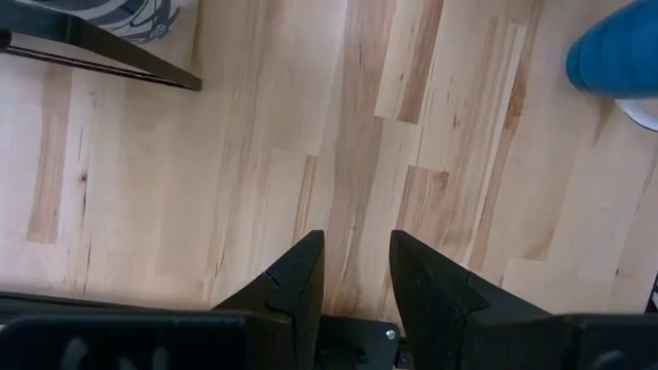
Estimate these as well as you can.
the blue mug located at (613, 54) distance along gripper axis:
20 centimetres
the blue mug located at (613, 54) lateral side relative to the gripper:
right
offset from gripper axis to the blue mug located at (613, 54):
right: 22 centimetres, then up: 7 centimetres
